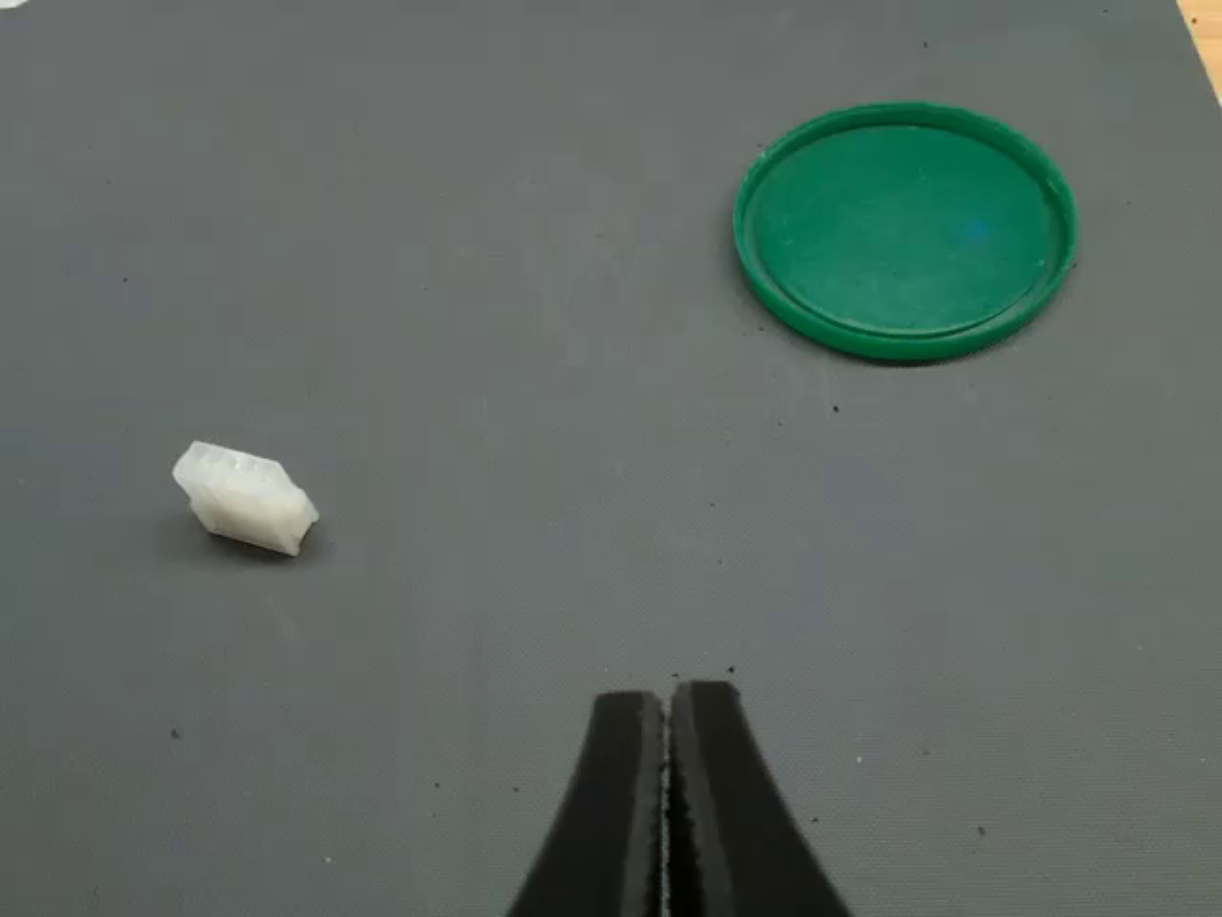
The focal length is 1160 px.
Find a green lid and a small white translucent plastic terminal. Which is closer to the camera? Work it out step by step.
Green lid: at (905, 230), depth: about 31.1 cm
Small white translucent plastic terminal: at (243, 495), depth: about 26.4 cm
Comparison: 26.4 < 31.1
Closer to the camera: small white translucent plastic terminal
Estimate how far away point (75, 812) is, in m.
0.25
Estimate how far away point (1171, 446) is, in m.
0.27
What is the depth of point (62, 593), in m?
0.28
